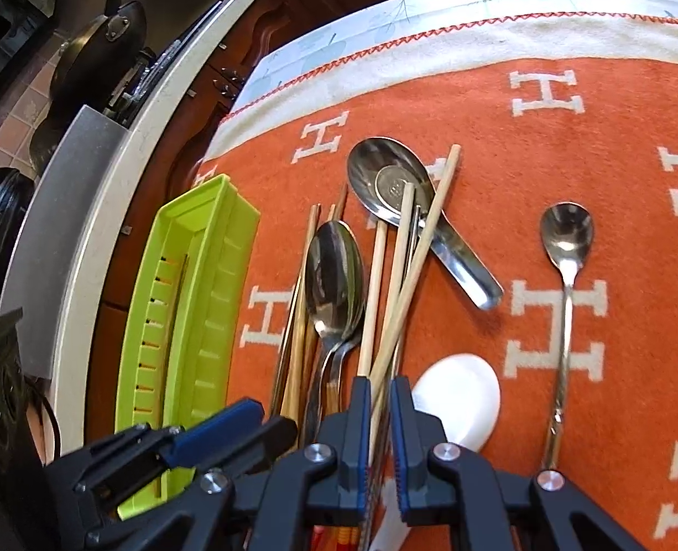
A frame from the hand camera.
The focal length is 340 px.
(1) Which is at a greater distance from the camera, pixel (299,72) or pixel (633,332)?
Solution: Pixel (299,72).
(2) is the camera less than 5.6 inches away from pixel (144,394)
Yes or no?
Solution: No.
(3) what is distance of pixel (173,350) to the camera
Solution: 11.0 inches.
